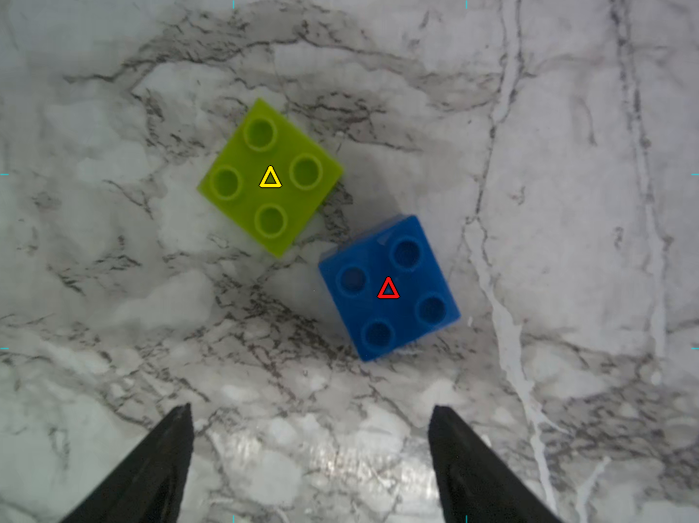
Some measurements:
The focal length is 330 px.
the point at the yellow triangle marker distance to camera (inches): 3.7
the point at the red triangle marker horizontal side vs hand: right
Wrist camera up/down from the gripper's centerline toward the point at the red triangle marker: up
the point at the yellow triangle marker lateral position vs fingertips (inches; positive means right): -0.4
